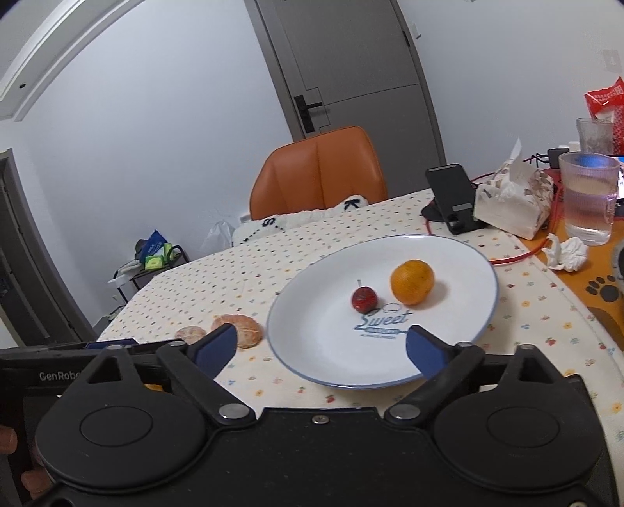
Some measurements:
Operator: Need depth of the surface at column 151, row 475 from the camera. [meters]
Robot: 0.033 m.
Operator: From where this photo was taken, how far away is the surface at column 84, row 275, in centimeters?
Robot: 211.0 cm.
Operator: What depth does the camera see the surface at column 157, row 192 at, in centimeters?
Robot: 180.1 cm.
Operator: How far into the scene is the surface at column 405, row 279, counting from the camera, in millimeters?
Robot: 244 mm.
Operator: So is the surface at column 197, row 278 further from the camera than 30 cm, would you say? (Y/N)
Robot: Y.
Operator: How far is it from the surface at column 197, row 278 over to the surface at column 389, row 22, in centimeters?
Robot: 176.7 cm.
